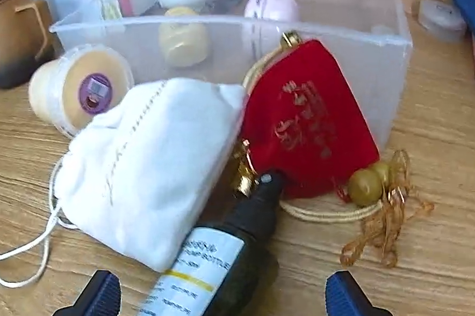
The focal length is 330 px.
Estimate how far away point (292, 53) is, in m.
0.161
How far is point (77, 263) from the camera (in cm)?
16.7
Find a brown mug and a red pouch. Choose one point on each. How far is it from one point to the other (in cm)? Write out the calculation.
Brown mug: pixel (6, 23), depth ≈ 25.8 cm
Red pouch: pixel (305, 127), depth ≈ 15.7 cm
Gap in the image plane ≈ 30.0 cm
Depth gap = 25.8 - 15.7 = 10.1 cm
Straight-line distance = √(gap in the image plane² + depth gap²) = √(30.0² + 10.1²) = 31.7 cm
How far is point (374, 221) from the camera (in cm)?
16.1
